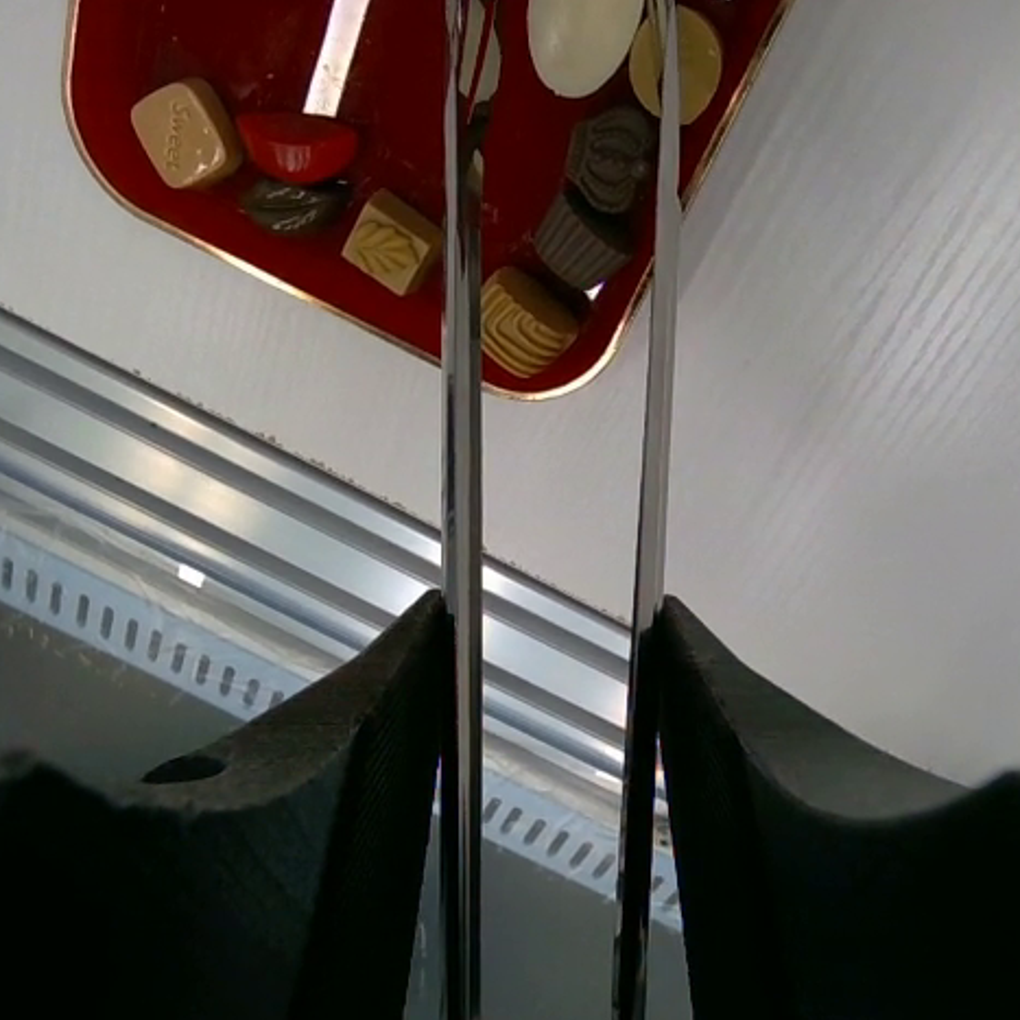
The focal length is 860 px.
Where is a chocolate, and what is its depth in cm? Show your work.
Location: (610, 147)
Opposite edges: (601, 210), (618, 109)
Size in pixels = sqrt((618 - 601)^2 + (210 - 109)^2) = 102 px
Physical size: about 2.4 cm
Depth = focal length * physical size / size in pixels = 860 * 2.4 / 102 = 20.2 cm
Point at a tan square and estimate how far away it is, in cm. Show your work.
Location: (396, 245)
Opposite edges: (358, 219), (431, 270)
Size in pixels = sqrt((431 - 358)^2 + (270 - 219)^2) = 89 px
Physical size: about 2.4 cm
Depth = focal length * physical size / size in pixels = 860 * 2.4 / 89 = 23.2 cm
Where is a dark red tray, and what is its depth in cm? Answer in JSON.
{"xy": [138, 38], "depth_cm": 23.3}
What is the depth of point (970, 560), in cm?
26.7
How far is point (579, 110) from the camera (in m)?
0.223
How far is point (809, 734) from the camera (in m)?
0.087
